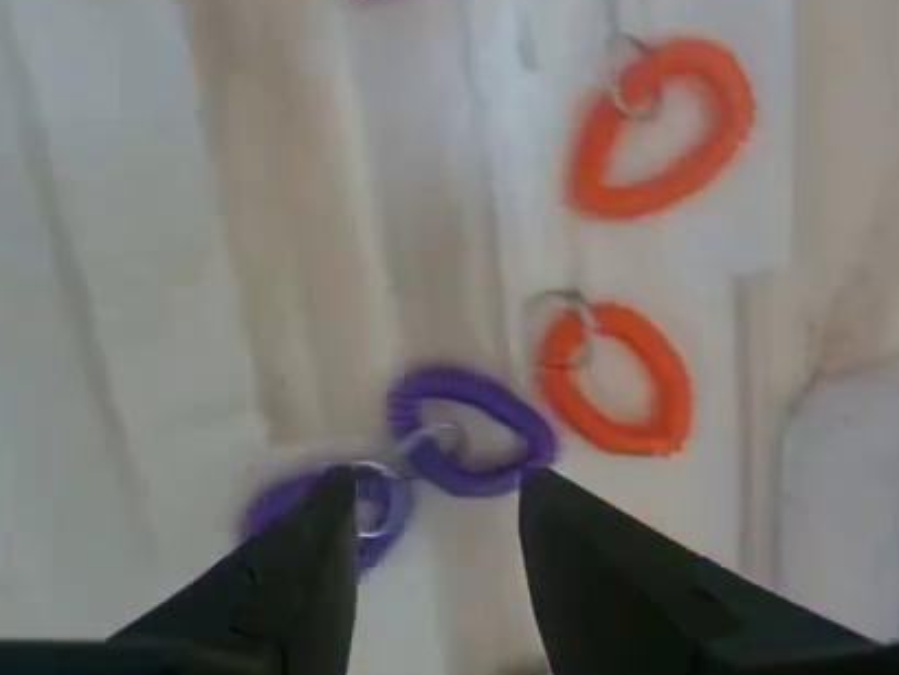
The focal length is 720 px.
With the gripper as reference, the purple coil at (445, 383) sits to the right.
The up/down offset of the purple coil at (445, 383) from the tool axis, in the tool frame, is 1 in down.
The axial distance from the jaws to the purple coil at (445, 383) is 4 in.
